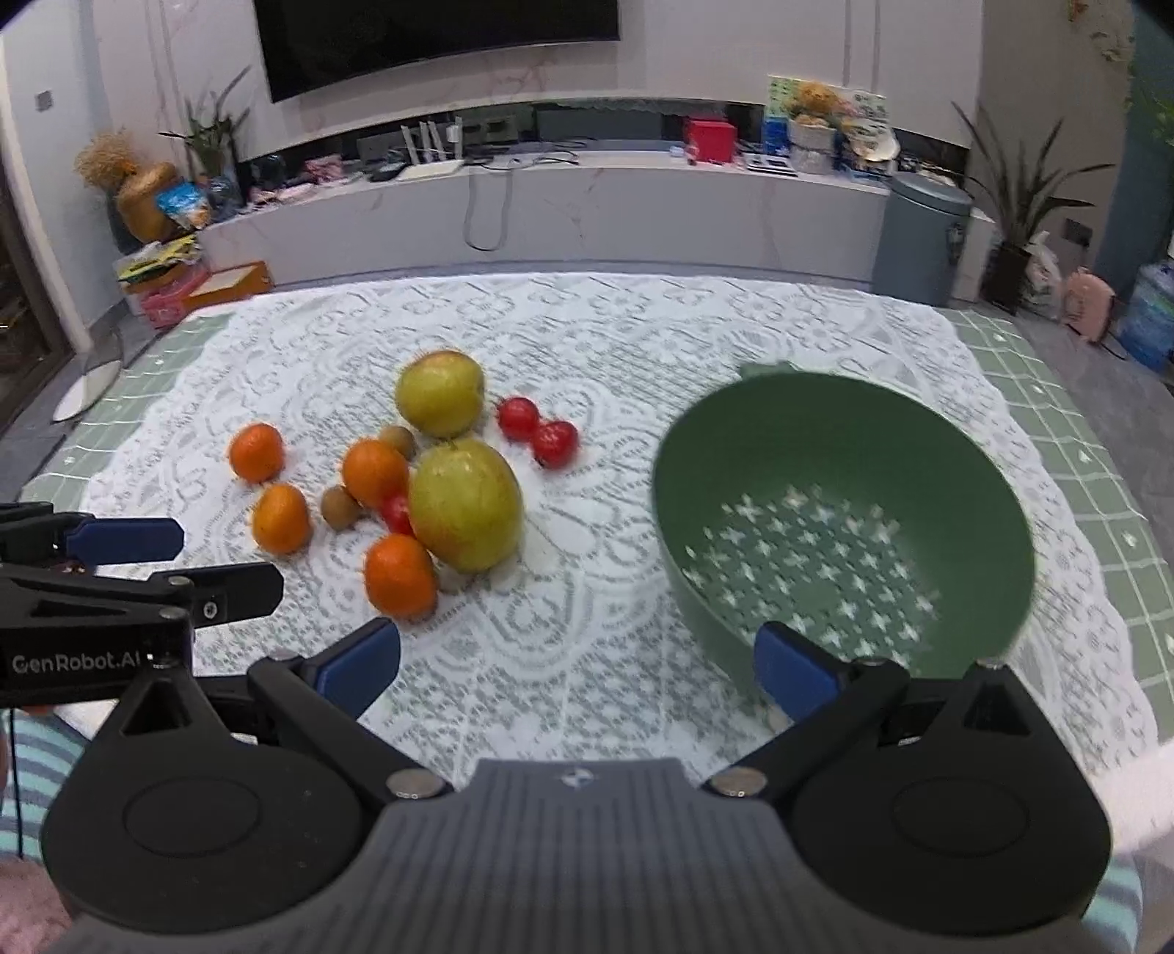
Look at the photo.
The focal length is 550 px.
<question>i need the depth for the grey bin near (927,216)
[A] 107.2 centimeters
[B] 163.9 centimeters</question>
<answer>[A] 107.2 centimeters</answer>
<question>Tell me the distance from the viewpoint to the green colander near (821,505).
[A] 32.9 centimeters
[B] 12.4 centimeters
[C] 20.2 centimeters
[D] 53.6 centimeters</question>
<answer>[A] 32.9 centimeters</answer>
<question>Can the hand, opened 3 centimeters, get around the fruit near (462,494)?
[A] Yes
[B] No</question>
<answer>[B] No</answer>
